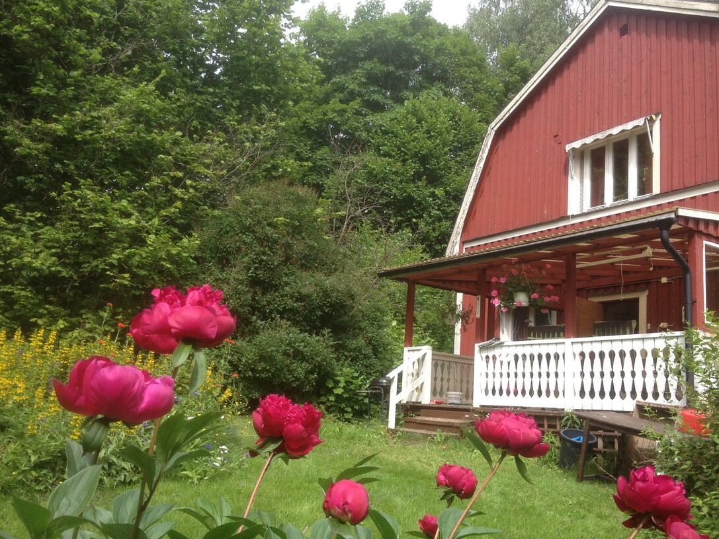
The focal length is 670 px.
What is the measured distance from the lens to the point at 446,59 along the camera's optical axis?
1234 inches

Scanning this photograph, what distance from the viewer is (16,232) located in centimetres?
1364

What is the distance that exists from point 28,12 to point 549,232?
11560mm

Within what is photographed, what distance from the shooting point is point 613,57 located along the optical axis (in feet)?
40.6

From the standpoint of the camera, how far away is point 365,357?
13.7m

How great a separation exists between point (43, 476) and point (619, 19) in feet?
39.2

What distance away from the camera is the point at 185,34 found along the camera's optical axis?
18026 millimetres

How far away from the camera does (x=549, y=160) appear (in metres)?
13.2

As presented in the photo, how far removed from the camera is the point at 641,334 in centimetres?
876

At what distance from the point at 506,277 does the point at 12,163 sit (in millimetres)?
10904

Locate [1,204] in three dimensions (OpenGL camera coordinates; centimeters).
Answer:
(-783, 143, -1473)

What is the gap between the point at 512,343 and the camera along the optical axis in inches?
412

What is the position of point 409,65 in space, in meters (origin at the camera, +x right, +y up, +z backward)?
(2.33, 9.62, -31.53)

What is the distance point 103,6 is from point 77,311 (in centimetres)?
711

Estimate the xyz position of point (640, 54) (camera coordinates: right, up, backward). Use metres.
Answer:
(4.99, 3.82, -11.88)

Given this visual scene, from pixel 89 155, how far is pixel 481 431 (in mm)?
14566

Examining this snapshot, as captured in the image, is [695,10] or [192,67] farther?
[192,67]

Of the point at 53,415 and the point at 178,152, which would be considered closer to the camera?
the point at 53,415

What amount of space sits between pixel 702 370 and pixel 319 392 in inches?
383

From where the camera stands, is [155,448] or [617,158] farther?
[617,158]

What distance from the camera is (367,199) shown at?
25233mm

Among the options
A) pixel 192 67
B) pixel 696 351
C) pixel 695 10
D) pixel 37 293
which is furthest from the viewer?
pixel 192 67

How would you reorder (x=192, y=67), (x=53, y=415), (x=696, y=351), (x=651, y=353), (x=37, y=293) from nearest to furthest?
(x=696, y=351), (x=53, y=415), (x=651, y=353), (x=37, y=293), (x=192, y=67)
